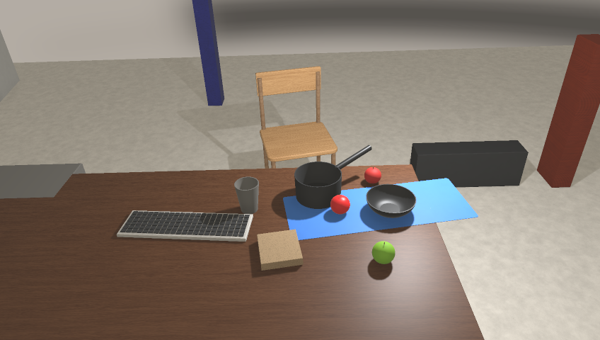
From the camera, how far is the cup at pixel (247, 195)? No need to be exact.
Around 1.5 meters.
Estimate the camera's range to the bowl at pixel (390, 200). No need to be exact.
Around 1.6 meters.
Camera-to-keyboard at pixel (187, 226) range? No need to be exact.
Around 1.5 meters.
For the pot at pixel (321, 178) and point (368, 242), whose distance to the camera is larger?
The pot at pixel (321, 178).
